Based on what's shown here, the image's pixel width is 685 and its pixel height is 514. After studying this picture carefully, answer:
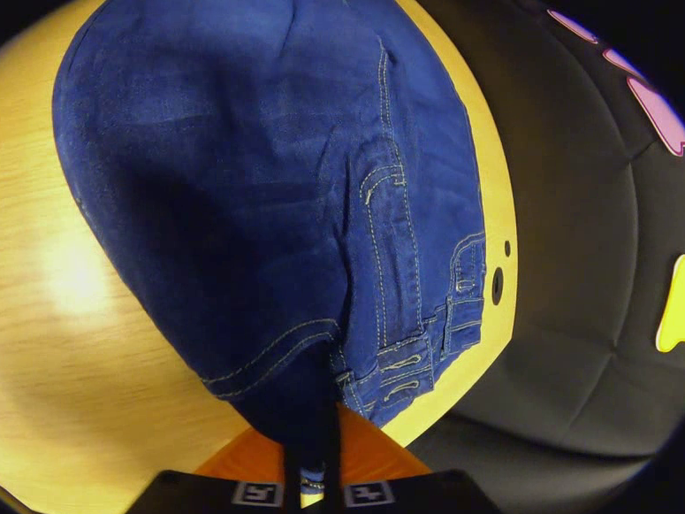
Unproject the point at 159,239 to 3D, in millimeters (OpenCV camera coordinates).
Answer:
(-61, -8, 81)

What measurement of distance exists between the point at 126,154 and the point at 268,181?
0.196 feet

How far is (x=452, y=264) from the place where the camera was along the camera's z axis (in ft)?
0.719

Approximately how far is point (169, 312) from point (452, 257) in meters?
0.203

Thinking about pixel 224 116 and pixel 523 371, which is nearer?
pixel 224 116

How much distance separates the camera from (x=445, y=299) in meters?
0.211

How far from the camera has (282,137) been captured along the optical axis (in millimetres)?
118

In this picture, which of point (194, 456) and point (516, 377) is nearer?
point (194, 456)

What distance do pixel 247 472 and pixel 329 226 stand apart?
0.122 m

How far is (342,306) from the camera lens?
0.453ft

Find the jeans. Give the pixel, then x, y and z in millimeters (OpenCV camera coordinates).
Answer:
[266, 179], at (-31, -38, 113)

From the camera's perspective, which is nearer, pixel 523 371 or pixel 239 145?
pixel 239 145

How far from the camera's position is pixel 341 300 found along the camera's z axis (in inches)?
5.43

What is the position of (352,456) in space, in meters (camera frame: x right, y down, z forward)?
(0.006, 0.077, 0.076)

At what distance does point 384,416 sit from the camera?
0.541 feet

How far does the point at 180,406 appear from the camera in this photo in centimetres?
8.8

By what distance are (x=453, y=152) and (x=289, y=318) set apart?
22.2 centimetres

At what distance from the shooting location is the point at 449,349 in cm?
22.5
